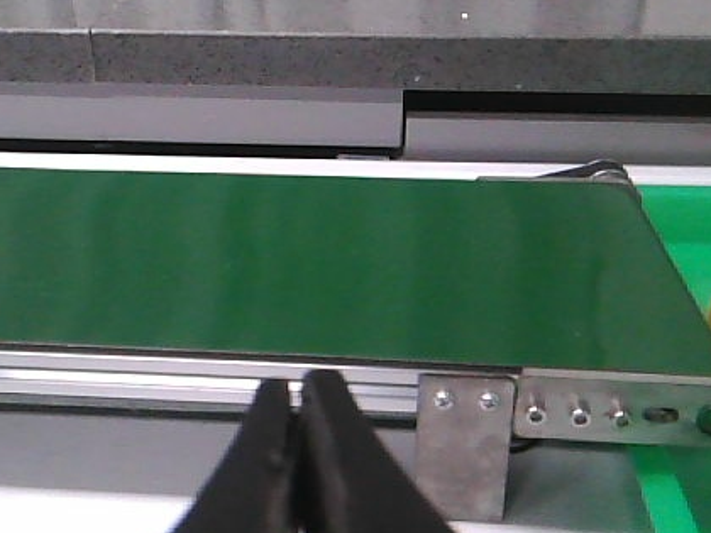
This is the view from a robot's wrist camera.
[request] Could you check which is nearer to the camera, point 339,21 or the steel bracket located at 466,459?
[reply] The steel bracket located at 466,459.
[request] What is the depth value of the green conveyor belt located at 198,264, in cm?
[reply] About 35.0cm.
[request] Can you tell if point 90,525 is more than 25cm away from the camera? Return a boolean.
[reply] True
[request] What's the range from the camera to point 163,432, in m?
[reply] About 0.367m.
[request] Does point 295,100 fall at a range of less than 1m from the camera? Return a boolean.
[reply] True
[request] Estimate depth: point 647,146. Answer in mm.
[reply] About 610mm.
